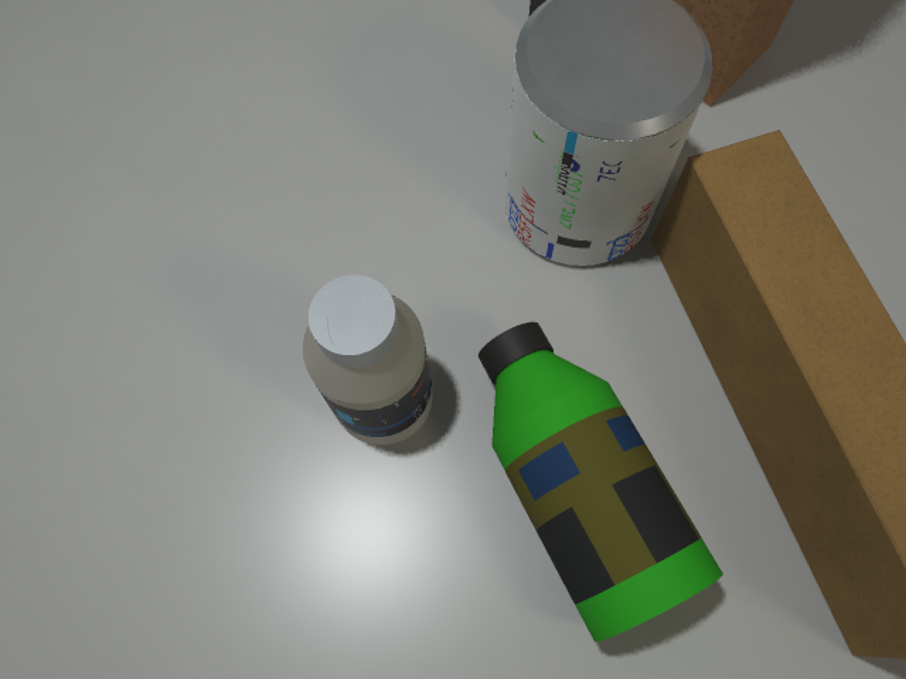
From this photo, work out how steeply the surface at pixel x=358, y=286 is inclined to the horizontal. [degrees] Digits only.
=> 0
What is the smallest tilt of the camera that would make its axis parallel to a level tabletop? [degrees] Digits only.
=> 69
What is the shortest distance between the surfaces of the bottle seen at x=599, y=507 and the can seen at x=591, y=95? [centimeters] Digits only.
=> 4.5
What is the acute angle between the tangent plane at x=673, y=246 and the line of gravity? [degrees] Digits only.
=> 0
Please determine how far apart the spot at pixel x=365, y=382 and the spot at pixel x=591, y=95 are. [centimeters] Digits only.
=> 13.2
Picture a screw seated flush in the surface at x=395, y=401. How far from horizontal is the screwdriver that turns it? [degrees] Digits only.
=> 1
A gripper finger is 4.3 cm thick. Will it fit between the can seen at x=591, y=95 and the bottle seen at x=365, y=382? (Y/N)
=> Y
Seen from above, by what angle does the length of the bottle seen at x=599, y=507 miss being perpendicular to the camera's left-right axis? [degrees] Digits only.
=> 23
